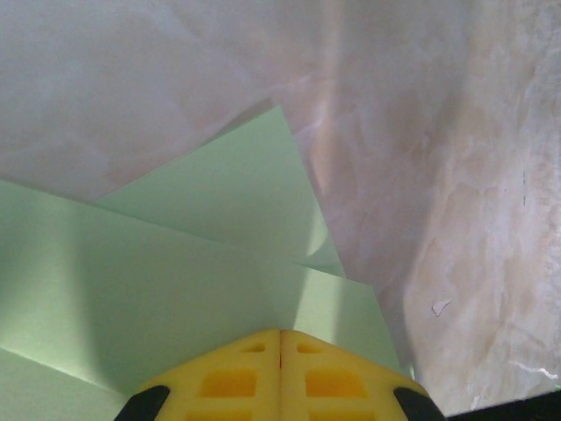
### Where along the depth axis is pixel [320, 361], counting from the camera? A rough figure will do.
3 in

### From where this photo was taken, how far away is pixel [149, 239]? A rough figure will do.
3 in

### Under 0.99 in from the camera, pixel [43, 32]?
No

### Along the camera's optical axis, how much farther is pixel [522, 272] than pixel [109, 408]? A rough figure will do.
6 in

